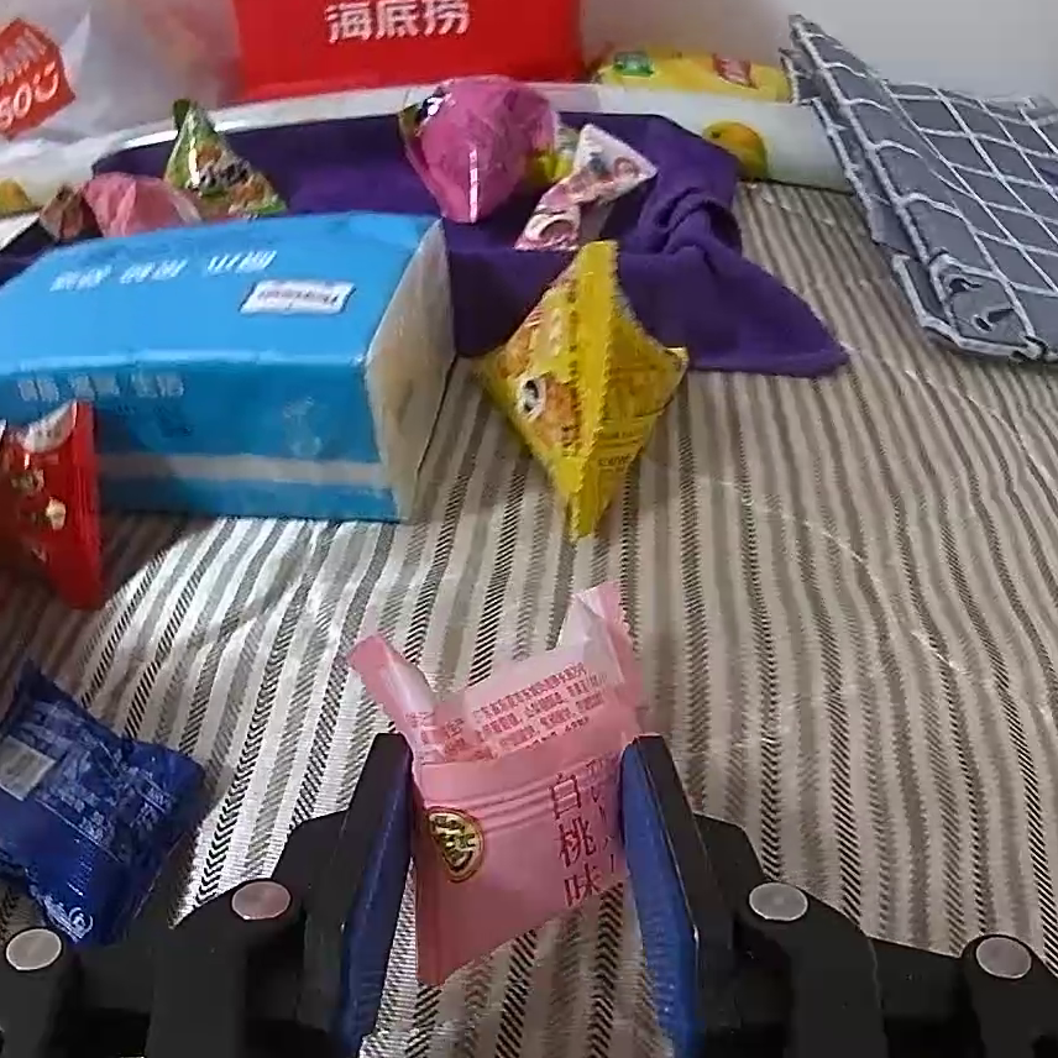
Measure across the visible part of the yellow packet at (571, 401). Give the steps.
Physical size ≈ 4.5 cm
Opposite edges: (519, 437), (658, 342)
Size in the image = √((658 − 519)² + (437 − 342)²) = 168 px
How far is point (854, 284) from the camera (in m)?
0.300
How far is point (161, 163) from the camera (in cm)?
38.2
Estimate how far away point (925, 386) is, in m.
0.245
